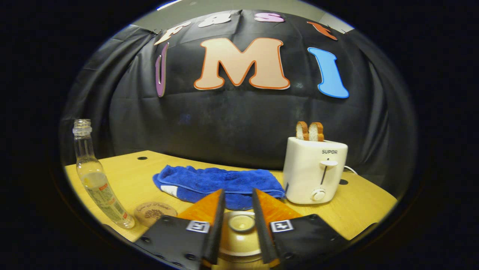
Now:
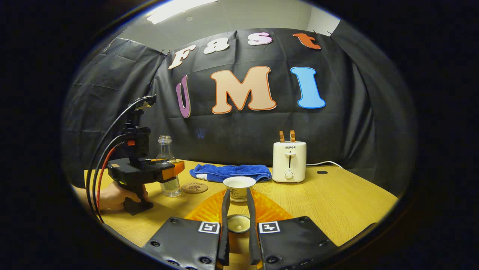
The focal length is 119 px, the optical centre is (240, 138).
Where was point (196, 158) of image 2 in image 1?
[172, 152]
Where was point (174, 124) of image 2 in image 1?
[148, 106]
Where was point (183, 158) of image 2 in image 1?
[158, 151]
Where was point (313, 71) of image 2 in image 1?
[334, 56]
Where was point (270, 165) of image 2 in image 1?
[275, 170]
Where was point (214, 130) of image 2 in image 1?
[197, 115]
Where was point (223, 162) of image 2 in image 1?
[207, 160]
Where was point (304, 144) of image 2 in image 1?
[344, 147]
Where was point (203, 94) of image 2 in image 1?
[186, 66]
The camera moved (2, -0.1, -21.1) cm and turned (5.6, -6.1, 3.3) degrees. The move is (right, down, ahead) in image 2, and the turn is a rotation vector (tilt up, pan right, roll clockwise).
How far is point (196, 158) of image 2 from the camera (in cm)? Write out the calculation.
Match in image 1: (172, 152)
Lens distortion: too large to triangulate
Depth by eye ≈ 78.6 cm
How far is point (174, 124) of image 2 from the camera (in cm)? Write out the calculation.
Match in image 1: (148, 106)
Lens distortion: too large to triangulate
Depth by eye ≈ 80.2 cm
